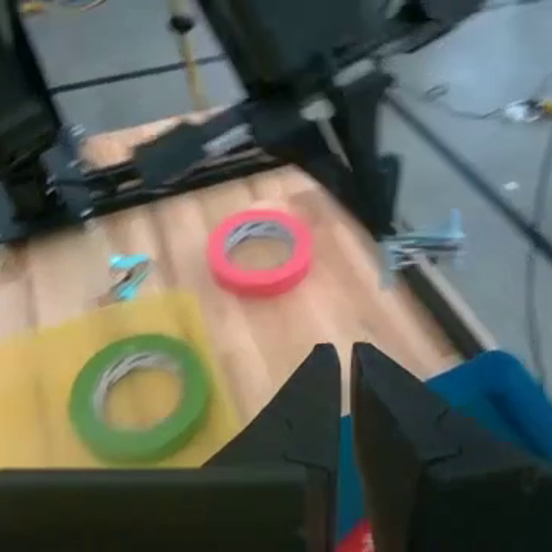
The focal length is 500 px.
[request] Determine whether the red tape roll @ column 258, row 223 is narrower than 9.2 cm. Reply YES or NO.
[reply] NO
